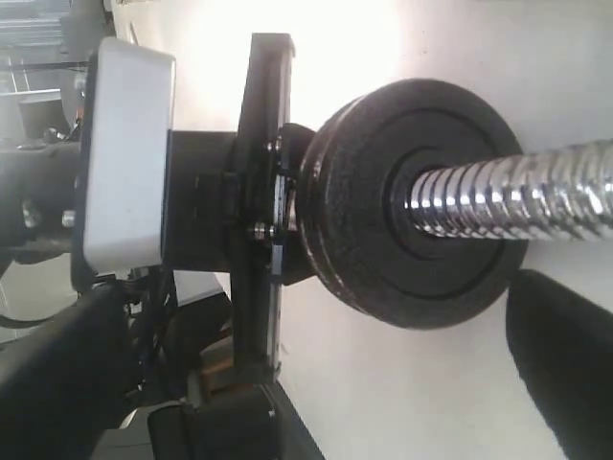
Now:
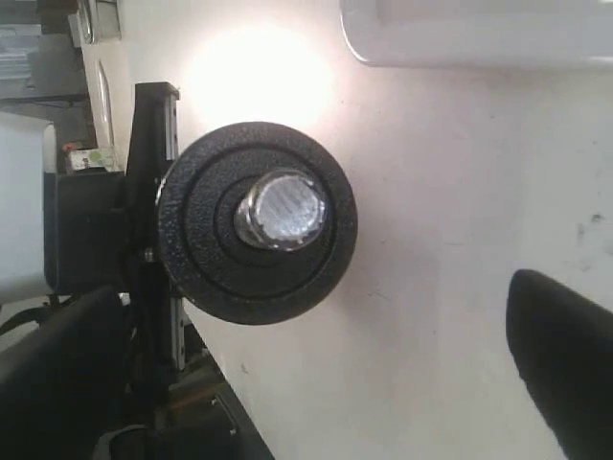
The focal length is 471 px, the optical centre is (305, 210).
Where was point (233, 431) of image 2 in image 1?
[271, 413]
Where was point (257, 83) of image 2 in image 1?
[306, 35]
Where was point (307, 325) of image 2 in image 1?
hidden
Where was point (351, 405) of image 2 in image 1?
[414, 407]
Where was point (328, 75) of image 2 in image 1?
[401, 17]
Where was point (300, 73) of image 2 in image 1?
[363, 18]
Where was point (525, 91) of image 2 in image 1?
out of view
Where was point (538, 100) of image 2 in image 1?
out of view
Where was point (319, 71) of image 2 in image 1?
[389, 14]
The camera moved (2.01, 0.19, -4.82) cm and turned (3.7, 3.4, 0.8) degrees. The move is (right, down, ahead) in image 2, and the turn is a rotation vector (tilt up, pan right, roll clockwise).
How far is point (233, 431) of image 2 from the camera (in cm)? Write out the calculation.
Match in image 1: (271, 413)
Lens distortion: small
Corrected for the turn = (271, 413) rotated by (-3.7, -3.4, -0.8) degrees = (244, 452)
Disparity in y = 452 - 431 = 21 px
Pixels from centre = 452 - 210 = 242 px
Depth = (focal length × move down - pixels from centre × move ahead) / disparity = (471 × 0.19 - 242 × (-4.82)) / 21 = (89.49 - (-1166.44)) / 21 = 1255.93 / 21 = 59.8 cm
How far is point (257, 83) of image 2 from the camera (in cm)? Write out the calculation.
Match in image 1: (306, 35)
Lens distortion: small
Corrected for the turn = (306, 35) rotated by (-3.7, -3.4, -0.8) degrees = (276, 69)
Disparity in x = 276 - 257 = 19 px
Pixels from centre = 276 - 305 = -29 px
Depth = (focal length × move right - pixels from centre × move ahead) / disparity = (471 × 2.01 - (-29) × (-4.82)) / 19 = (946.71 - 139.78) / 19 = 806.93 / 19 = 42.5 cm
